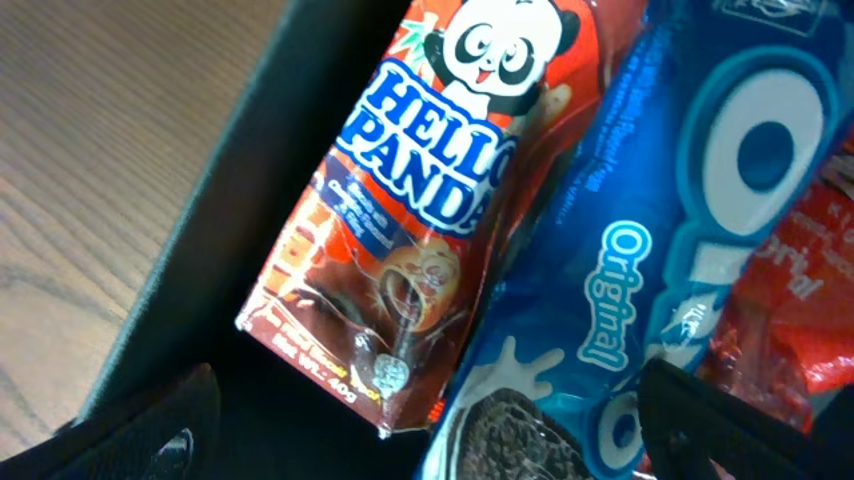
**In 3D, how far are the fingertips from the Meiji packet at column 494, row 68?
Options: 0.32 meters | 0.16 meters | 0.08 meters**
0.08 meters

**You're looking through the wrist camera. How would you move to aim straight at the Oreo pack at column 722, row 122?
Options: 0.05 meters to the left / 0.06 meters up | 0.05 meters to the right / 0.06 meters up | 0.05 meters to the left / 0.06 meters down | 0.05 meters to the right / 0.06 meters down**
0.05 meters to the right / 0.06 meters up

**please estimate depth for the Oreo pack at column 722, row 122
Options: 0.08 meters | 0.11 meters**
0.08 meters

